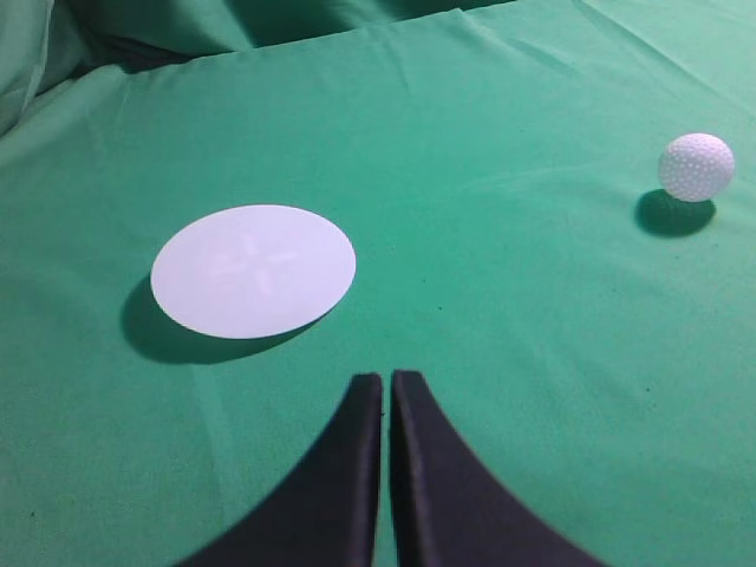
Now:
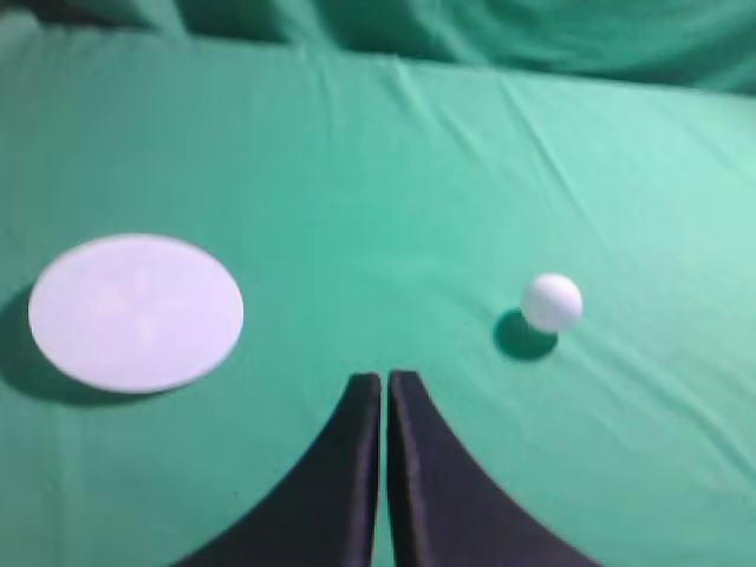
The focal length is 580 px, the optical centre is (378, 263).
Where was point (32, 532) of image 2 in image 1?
[185, 477]
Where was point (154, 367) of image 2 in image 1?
[276, 314]
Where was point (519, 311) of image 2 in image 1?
[660, 189]
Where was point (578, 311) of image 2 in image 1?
[731, 165]
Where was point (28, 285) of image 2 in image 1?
[149, 267]
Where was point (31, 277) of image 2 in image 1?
[149, 260]
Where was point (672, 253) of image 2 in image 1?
out of view
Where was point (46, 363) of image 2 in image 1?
[179, 327]
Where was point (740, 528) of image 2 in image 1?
out of view
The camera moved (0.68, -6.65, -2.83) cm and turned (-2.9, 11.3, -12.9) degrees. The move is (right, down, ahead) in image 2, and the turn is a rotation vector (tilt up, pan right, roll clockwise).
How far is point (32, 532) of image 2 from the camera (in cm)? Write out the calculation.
In image 1: (185, 477)
Lens distortion: small
With the camera's turn undone = (185, 477) rotated by (2.9, -11.3, 12.9) degrees = (7, 398)
Parallax in y = 398 - 532 = -134 px
Pixels from centre = 398 - 263 = 135 px
Depth = (focal length * move down - pixels from centre * move ahead) / parallax = (580 * (-6.65) - 135 * (-2.83)) / (-134) = (-3857 - (-382.05)) / (-134) = -3474.95 / (-134) = 25.9 cm
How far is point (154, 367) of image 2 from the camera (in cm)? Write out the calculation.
In image 1: (276, 314)
Lens distortion: small
With the camera's turn undone = (276, 314) rotated by (2.9, -11.3, 12.9) degrees = (147, 248)
Parallax in y = 248 - 367 = -119 px
Pixels from centre = 248 - 263 = -15 px
Depth = (focal length * move down - pixels from centre * move ahead) / parallax = (580 * (-6.65) - (-15) * (-2.83)) / (-119) = (-3857 - 42.45) / (-119) = -3899.45 / (-119) = 32.8 cm
